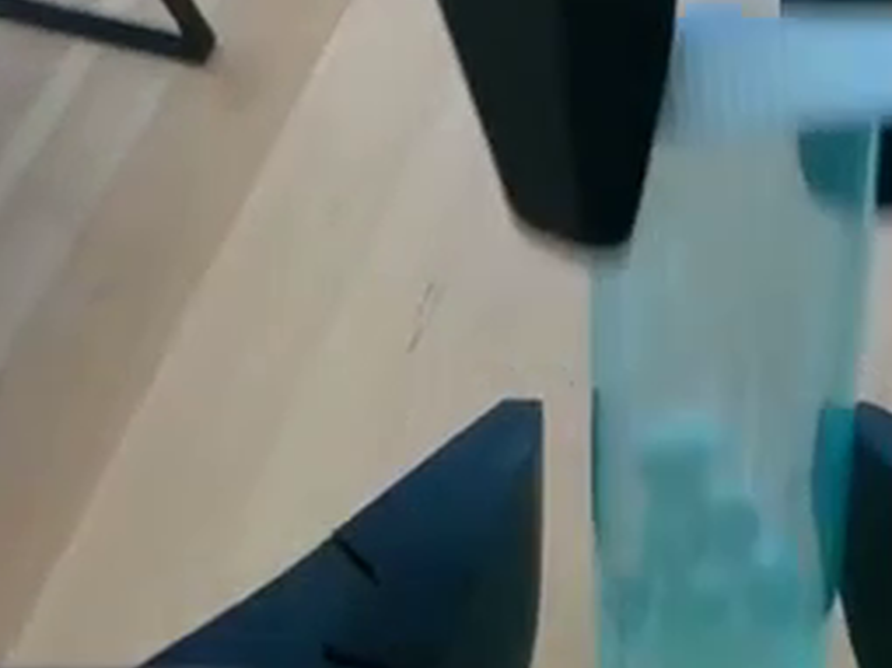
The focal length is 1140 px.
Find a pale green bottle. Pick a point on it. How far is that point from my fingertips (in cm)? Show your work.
Where the fingertips would meet: pixel (688, 464), depth ~ 11.0 cm
Pale green bottle: pixel (722, 487), depth ~ 9.4 cm
Ahead = object depth - fingertip depth = 9.4 - 11.0 = -1.6 cm
Right of the fingertips ~ 0.1 cm
Down from the fingertips ~ -0.1 cm
Total distance = sqrt(ahead**2 + right**2 + down**2) = sqrt((-1.6)**2 + 0.1**2 + (-0.1)**2) = 1.6 cm
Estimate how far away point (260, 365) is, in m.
0.354
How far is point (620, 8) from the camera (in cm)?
7.3
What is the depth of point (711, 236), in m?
0.086
